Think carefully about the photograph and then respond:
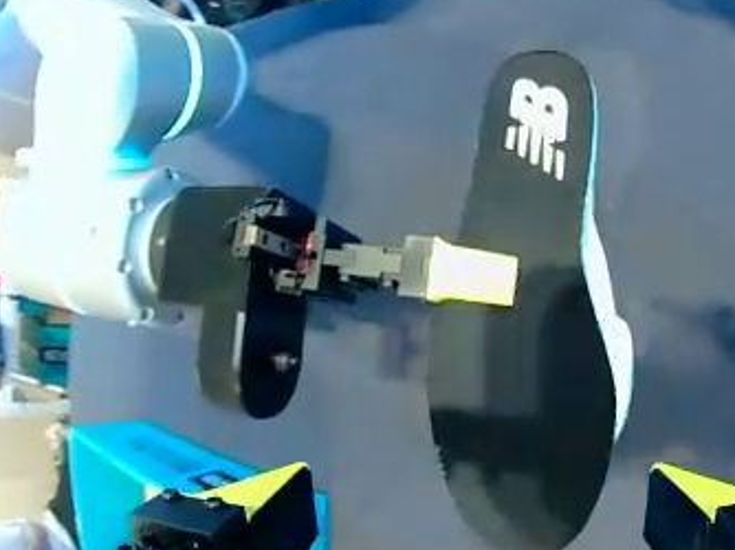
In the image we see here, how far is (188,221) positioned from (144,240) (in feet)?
0.113

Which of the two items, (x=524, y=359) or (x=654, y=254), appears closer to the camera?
(x=524, y=359)

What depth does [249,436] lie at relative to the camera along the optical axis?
0.544 m

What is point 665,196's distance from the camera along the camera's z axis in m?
0.357

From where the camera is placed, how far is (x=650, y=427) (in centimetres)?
33.6

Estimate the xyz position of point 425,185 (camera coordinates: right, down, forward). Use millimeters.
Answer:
(58, -92, 475)

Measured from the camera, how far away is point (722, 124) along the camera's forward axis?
33.6cm

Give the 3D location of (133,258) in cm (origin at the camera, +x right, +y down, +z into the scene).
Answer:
(-13.3, -1.0, 23.8)

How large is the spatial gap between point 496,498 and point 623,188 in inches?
12.44

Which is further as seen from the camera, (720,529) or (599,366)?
(599,366)

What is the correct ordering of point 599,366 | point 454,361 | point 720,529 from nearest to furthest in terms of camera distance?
point 720,529 < point 599,366 < point 454,361

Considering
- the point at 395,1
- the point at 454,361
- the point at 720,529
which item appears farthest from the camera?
the point at 395,1

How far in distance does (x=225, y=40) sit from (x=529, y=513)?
1.309ft

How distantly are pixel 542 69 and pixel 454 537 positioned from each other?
1.371 ft

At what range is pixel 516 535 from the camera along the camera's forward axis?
7.54 inches

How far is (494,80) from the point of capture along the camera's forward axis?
0.230 m

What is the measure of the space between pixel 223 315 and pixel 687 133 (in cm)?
42.3

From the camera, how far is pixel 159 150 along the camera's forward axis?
2.383ft

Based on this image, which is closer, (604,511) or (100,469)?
(604,511)

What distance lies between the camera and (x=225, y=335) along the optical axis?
8.34 inches

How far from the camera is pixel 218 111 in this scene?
1.187 ft

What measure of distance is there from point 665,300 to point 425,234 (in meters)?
0.241

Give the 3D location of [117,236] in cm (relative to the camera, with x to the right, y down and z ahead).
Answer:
(-14.1, -2.2, 23.2)
